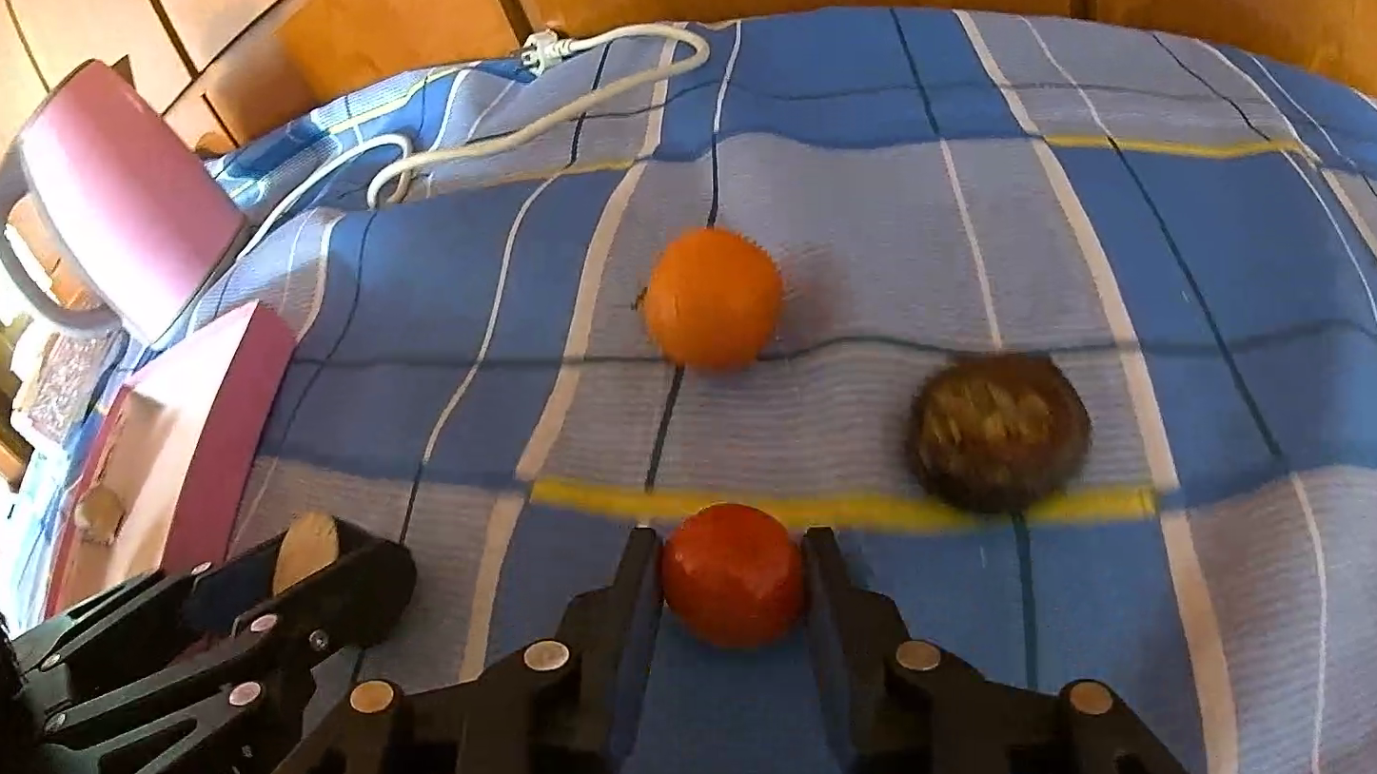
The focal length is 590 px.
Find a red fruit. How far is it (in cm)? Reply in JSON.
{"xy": [734, 576], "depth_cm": 10.2}
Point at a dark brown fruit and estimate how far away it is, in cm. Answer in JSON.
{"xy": [1000, 434], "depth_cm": 11.5}
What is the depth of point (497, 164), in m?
0.262
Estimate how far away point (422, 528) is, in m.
0.155
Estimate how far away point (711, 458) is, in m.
0.150
